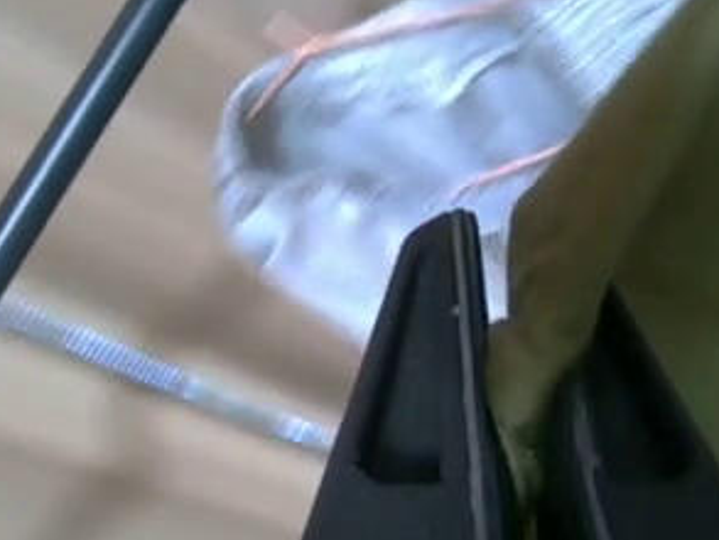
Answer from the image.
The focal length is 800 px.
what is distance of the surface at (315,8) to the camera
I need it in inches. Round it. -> Roughly 28 inches from the viewpoint.
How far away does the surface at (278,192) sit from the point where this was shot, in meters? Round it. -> It's about 0.53 meters away.
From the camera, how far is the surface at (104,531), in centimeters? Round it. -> Roughly 78 centimeters from the viewpoint.
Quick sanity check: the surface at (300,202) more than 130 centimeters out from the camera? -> no
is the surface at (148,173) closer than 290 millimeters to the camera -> no
